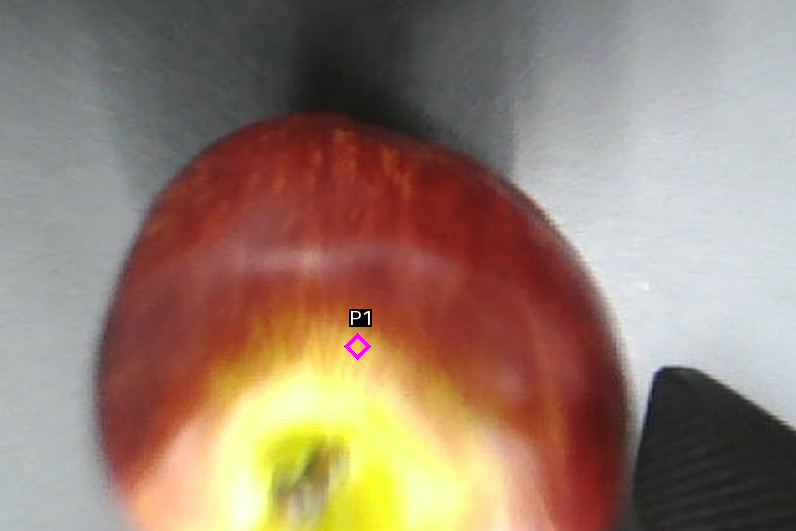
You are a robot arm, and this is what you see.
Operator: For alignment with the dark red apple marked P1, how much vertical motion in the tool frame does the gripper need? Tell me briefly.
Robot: Estimate: 2.1 cm up.
